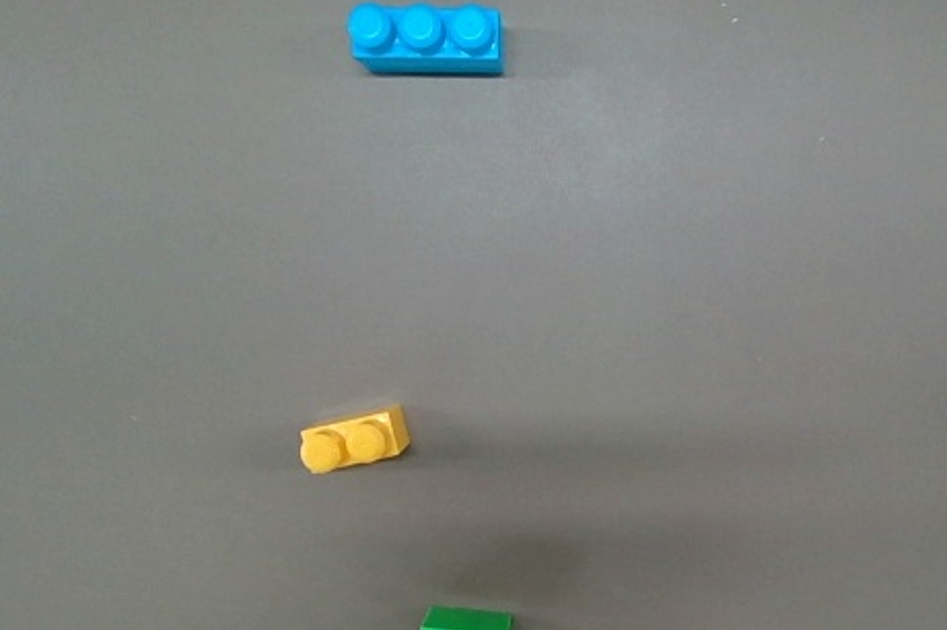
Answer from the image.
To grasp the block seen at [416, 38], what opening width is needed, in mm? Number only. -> 45
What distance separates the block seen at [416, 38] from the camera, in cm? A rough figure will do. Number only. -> 50
